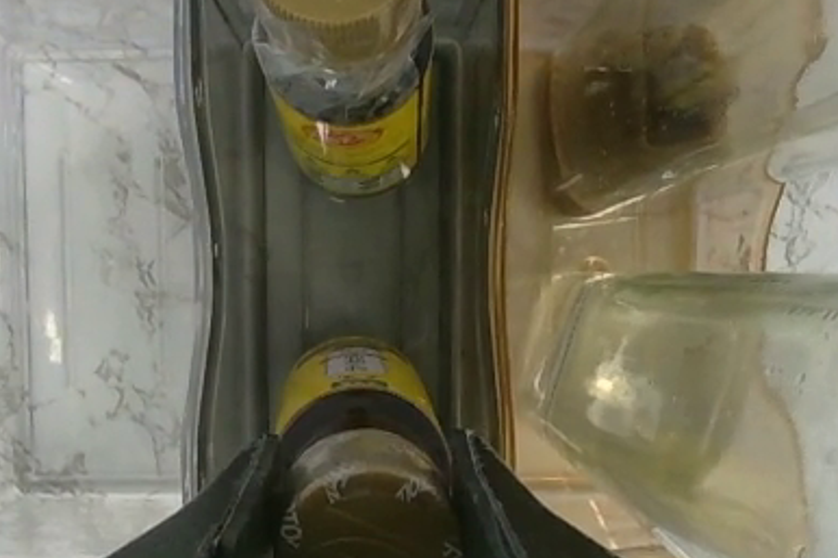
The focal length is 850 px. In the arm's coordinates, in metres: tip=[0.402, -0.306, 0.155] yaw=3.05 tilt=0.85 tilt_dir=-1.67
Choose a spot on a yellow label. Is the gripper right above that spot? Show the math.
Yellow label: at (315, 381)
Spot straight below the gripper: (365, 456)
Gap right in the image ≈ -0.010 m
Gap up in the image ≈ 0.013 m
Image right, in the arm's axes = (cos(yaw), sin(yaw)) = (cos(3.05), sin(3.05)) = (-0.996, 0.091)
Image up, in the arm's axes = (-sin(yaw), cos(yaw)) = (-0.091, -0.996)
Move = gap right * image right + gap up * image up = -0.010 * (-0.996, 0.091) + 0.013 * (-0.091, -0.996) = (0.009, -0.014) m
Goal = tip + move = (0.402, -0.306) + (0.009, -0.014) = (0.411, -0.320) m
Distance to move = sqrt(0.009^2 + (-0.014)^2) = 0.017 m
Lined up (within 0.02 m)? 0.017 < 0.02, so yes
